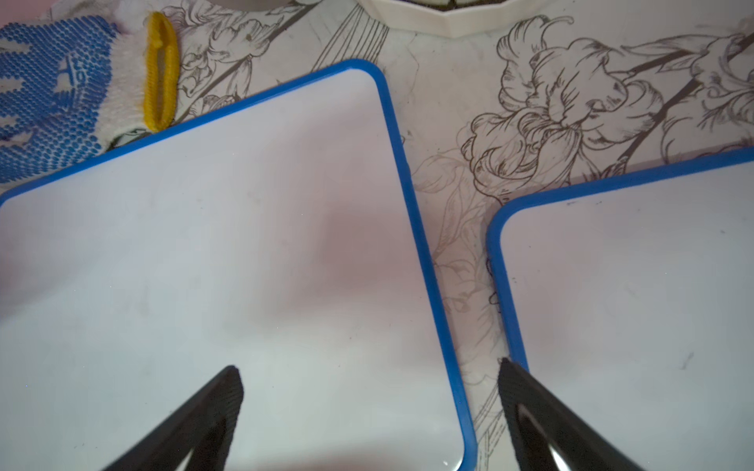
Relative to my fingertips, how far to the side is the blue-edged whiteboard located at 231,246? Use cm.
left: 8.5 cm
Does the TCP fall short of the blue-edged whiteboard located at 231,246 after 14 cm along its heading? (Y/N)
N
Estimate the vertical offset, in the gripper frame, from the end-effector axis to the blue-edged whiteboard located at 231,246. Use cm.
up: 0.9 cm
